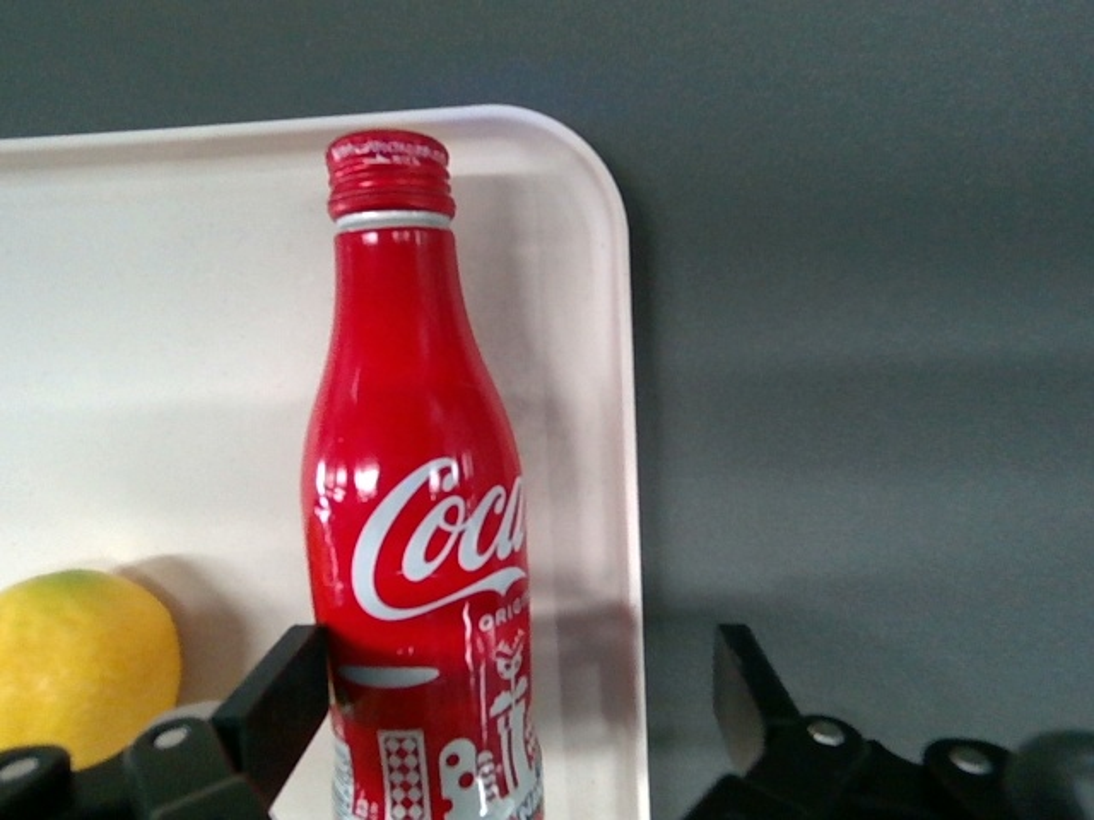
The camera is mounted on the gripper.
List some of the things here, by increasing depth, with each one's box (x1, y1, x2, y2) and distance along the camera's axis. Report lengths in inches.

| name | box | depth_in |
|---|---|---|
| red Coca-Cola bottle | [303, 130, 544, 820] | 5.1 |
| yellow lemon | [0, 571, 181, 769] | 6.3 |
| white tray | [0, 106, 648, 820] | 7.3 |

